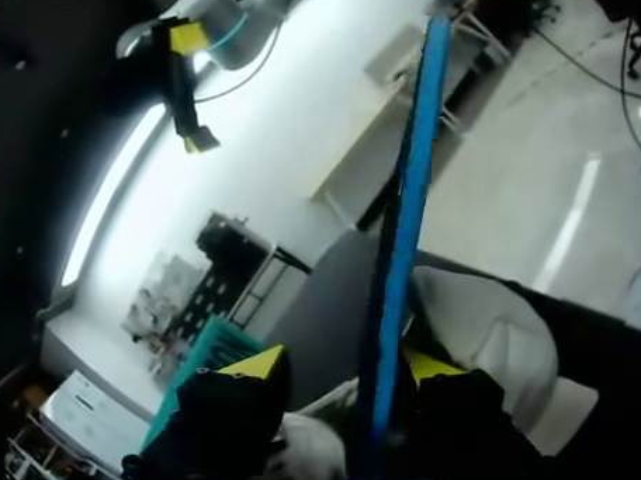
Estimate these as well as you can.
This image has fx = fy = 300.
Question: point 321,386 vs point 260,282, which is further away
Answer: point 260,282

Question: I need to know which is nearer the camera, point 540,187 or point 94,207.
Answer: point 540,187

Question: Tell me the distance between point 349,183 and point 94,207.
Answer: 2.68 m

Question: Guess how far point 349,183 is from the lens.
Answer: 3.10 m

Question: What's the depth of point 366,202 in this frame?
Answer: 3.15 m

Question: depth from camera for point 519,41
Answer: 2.43 m

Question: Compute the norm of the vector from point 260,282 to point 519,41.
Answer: 4.27 m

